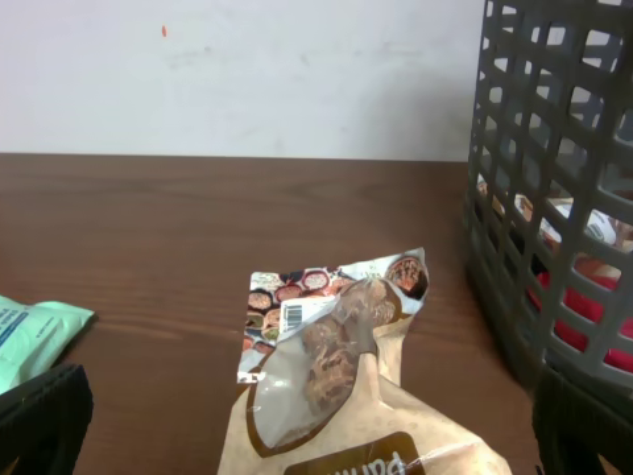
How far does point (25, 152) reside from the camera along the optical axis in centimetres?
61.2

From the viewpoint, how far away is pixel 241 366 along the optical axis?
0.972 ft

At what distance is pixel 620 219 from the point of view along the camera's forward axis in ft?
0.613

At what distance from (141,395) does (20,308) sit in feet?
0.374

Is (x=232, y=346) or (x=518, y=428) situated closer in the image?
(x=518, y=428)

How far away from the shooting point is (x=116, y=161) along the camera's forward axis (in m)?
0.592

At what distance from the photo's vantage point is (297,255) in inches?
16.54

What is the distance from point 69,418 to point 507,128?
27.8cm

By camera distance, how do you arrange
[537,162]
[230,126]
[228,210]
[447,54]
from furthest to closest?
[230,126] > [447,54] > [228,210] > [537,162]

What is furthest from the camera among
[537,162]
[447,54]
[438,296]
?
[447,54]

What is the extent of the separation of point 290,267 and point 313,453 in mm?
204

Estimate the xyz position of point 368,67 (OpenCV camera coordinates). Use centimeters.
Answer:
(6.5, -21.5, 54.8)

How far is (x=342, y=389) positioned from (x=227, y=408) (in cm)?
8.5

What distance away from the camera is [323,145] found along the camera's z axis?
1.988 feet

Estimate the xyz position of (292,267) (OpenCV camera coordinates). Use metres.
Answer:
(-0.024, 0.028, 0.403)

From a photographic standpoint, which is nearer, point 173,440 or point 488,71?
point 173,440

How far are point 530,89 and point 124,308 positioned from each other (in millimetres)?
329

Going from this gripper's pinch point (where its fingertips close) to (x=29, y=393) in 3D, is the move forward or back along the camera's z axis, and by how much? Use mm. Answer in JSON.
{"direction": "back", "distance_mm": 23}

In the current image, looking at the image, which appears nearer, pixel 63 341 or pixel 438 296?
pixel 63 341

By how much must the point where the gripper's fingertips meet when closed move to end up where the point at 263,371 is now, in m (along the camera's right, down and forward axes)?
(-0.031, 0.058, 0.197)

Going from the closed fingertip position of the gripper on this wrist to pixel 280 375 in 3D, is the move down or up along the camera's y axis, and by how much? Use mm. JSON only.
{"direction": "down", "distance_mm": 60}

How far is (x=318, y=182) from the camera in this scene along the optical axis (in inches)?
21.80

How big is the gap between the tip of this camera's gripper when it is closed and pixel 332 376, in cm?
16.4

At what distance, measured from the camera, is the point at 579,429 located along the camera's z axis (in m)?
0.064

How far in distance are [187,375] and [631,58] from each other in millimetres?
294

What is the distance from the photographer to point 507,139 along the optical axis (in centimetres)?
28.6

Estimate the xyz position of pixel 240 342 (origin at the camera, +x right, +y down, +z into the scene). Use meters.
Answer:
(-0.058, 0.080, 0.323)
